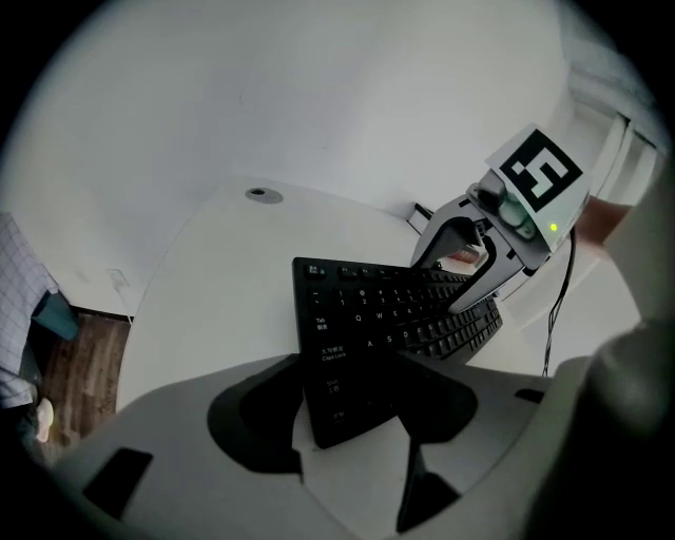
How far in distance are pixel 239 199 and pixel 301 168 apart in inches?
6.55

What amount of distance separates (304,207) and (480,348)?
352 millimetres

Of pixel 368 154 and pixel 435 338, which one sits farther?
pixel 368 154

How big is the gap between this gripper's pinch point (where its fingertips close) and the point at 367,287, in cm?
4.9

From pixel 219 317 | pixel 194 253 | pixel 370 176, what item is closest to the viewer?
pixel 219 317

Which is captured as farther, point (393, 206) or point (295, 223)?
point (393, 206)

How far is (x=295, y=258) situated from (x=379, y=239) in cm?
21.3

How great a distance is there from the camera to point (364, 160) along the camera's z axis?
336 millimetres

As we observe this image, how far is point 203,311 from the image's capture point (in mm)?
99

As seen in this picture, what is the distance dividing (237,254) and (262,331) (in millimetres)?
90

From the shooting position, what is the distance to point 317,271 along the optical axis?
0.397ft

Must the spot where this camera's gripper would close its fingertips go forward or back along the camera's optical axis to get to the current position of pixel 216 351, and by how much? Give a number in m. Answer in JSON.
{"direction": "back", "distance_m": 0.024}

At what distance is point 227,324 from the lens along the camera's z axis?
0.102 m

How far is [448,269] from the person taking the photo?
342 millimetres

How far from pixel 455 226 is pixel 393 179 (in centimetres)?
30.7

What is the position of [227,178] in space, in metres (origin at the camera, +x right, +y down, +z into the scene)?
(-0.238, -0.200, 0.271)

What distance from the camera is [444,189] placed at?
17.51 inches

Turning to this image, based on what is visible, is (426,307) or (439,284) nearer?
(426,307)

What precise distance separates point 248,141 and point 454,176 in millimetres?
592

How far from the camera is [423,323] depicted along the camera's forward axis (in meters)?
0.131

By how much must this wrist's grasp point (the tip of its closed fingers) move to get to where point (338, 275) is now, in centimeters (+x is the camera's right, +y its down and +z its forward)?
(-0.9, -5.0, 1.7)

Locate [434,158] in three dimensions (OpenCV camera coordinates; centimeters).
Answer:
(27.2, -32.5, 35.8)

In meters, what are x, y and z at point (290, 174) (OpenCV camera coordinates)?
(-0.110, -0.223, 0.322)

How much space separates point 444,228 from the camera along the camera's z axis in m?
0.159

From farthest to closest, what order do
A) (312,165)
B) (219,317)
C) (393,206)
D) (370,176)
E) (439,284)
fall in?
(393,206) → (370,176) → (312,165) → (439,284) → (219,317)

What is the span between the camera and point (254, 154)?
26.5 cm

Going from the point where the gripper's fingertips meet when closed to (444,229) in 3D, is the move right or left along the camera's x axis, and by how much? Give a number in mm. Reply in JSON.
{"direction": "right", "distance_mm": 112}
